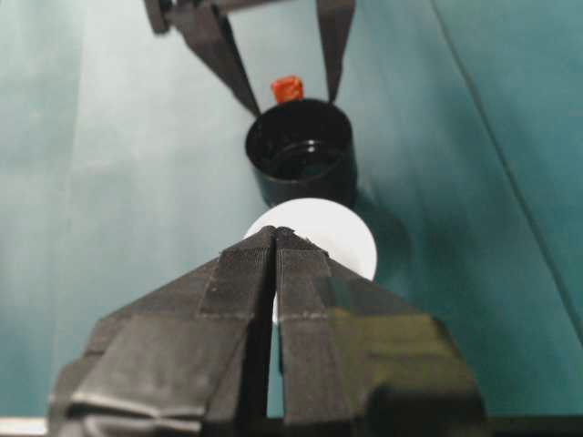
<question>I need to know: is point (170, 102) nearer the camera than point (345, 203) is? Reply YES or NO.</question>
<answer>NO</answer>
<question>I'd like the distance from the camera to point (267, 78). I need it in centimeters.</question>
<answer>~50.7 centimeters</answer>
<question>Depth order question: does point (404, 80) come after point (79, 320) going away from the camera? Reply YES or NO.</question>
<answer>YES</answer>
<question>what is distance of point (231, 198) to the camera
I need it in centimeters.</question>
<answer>~44.0 centimeters</answer>
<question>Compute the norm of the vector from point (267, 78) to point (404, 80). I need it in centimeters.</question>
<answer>~12.1 centimeters</answer>
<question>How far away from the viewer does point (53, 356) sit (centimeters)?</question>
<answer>~39.1 centimeters</answer>
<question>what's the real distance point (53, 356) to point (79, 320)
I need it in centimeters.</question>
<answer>~3.0 centimeters</answer>
